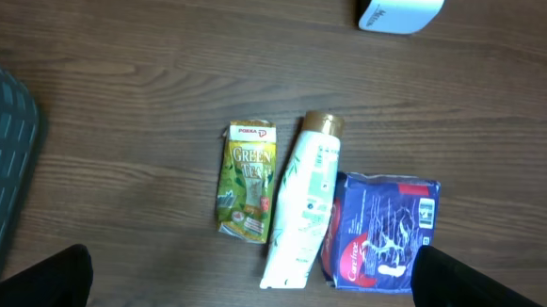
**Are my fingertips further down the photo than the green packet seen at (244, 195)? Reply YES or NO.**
YES

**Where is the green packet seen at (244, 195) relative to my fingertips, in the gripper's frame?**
0.1in left, 4.7in down, 8.5in forward

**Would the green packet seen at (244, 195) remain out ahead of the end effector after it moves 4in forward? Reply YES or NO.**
YES

